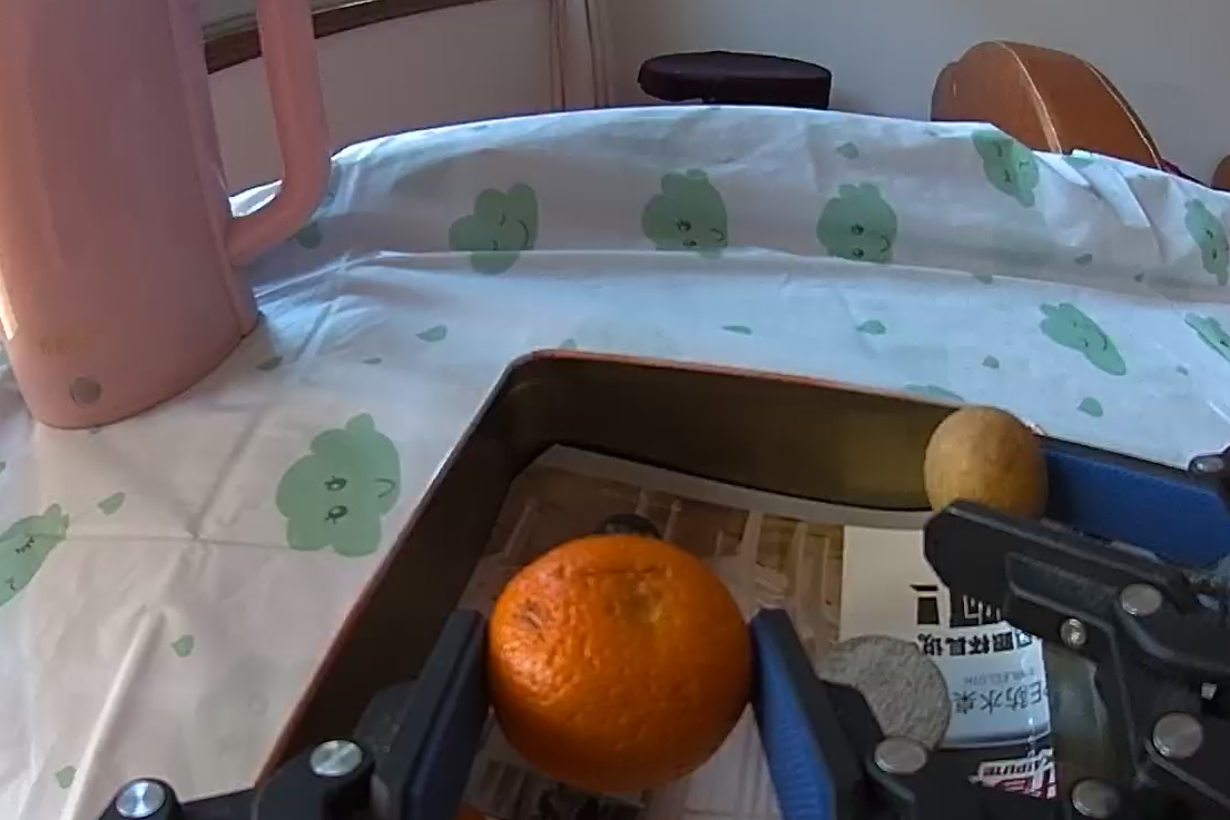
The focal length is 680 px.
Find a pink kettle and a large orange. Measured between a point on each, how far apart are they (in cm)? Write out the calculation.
Pink kettle: pixel (146, 248), depth ≈ 23.2 cm
Large orange: pixel (616, 635), depth ≈ 10.1 cm
Gap in the image plane ≈ 23.4 cm
Depth gap = 23.2 - 10.1 = 13.1 cm
Straight-line distance = √(gap in the image plane² + depth gap²) = √(23.4² + 13.1²) = 26.8 cm
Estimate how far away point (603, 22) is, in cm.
197.3
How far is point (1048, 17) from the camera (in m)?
1.64
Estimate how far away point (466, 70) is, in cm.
161.5
